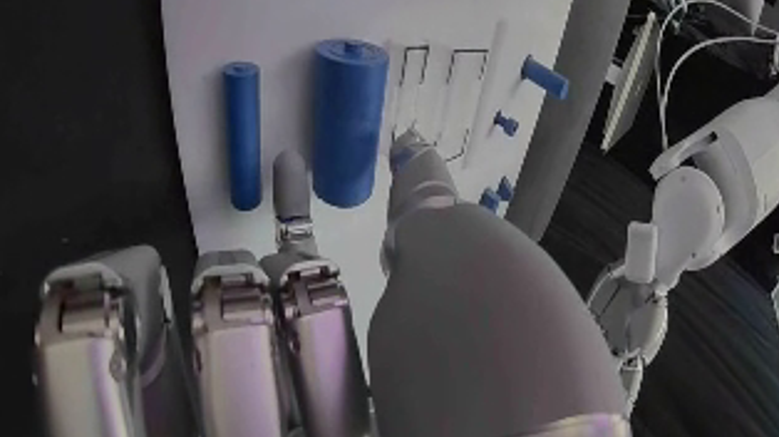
The wide cylinder at (x=351, y=115): how wide, in centimetres?
Approximately 3.0cm

Checking: how far is the wide cylinder at (x=351, y=115) from my camera right now, in centimetres?
Approximately 13.9cm

Estimate how far from the lens the thin cylinder at (x=241, y=132) is. Measure in centimetres.
Approximately 12.1cm

Between the wide cylinder at (x=351, y=115) and the thin cylinder at (x=241, y=132), what's the distance, in centimetres?
Approximately 4.6cm

